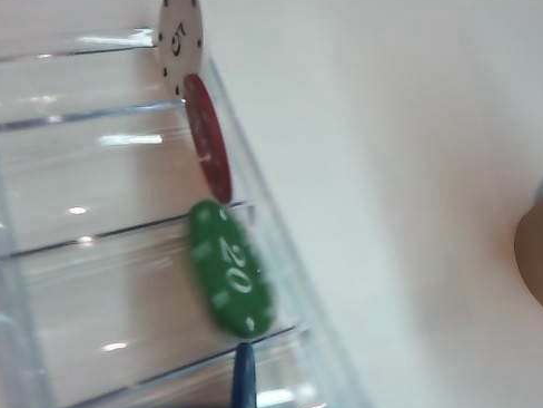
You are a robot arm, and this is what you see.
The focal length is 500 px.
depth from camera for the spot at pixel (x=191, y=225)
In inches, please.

5.2 inches.

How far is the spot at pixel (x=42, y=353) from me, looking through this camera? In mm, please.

132 millimetres.

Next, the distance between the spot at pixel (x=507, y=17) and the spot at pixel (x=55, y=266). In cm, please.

23.8 centimetres.

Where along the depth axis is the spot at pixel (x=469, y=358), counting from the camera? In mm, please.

158 millimetres.

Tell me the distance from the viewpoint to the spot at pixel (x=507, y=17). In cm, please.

25.5 centimetres.

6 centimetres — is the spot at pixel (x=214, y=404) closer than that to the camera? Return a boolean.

False

